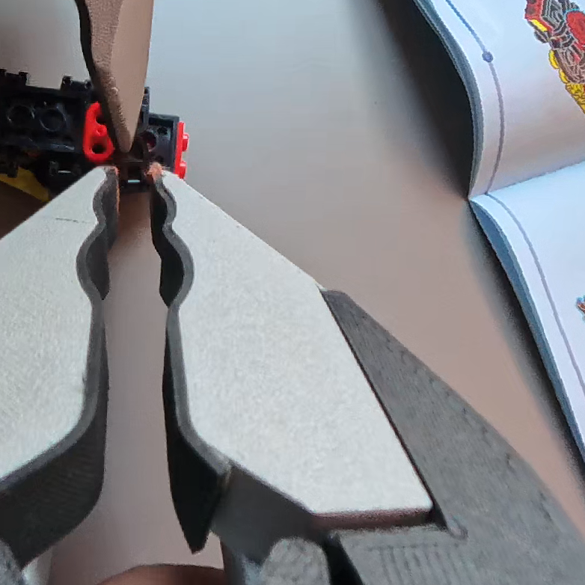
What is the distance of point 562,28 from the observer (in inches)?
7.81

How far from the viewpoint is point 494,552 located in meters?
0.071

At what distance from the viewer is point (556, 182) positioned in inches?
8.39

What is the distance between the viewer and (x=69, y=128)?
13.8 centimetres

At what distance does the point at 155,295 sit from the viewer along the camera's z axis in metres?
0.163

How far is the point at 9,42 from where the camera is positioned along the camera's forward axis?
15.5cm

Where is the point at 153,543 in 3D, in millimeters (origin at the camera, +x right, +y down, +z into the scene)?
(-37, 63, 155)

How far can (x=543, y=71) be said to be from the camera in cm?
19.4

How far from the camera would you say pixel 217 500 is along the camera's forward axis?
0.241 ft

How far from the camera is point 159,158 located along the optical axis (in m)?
0.153

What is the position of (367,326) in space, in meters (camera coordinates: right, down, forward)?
(0.010, 0.004, 0.096)
